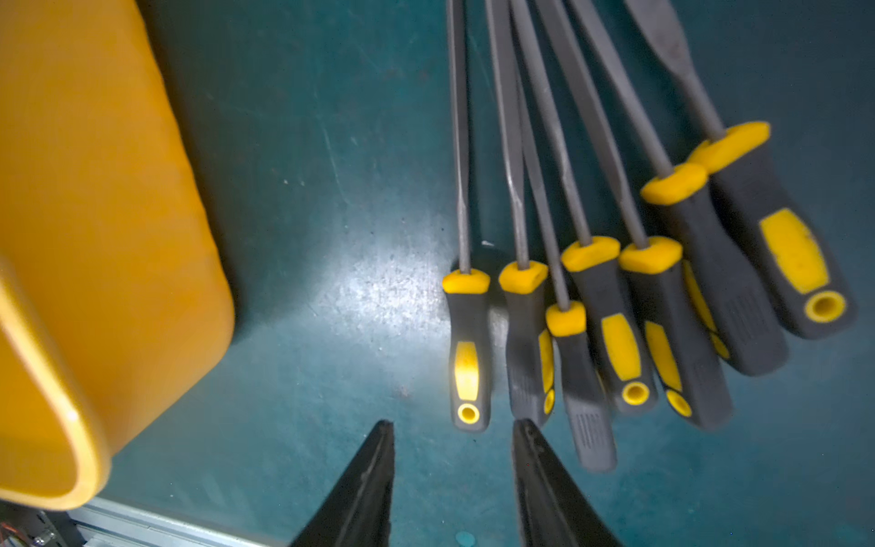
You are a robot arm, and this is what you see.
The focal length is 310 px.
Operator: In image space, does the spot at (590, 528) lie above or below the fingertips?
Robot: Below
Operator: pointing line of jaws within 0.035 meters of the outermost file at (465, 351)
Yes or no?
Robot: Yes
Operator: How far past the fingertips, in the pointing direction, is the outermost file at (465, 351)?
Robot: ~2.6 centimeters
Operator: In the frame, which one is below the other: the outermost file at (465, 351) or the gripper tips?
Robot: The gripper tips
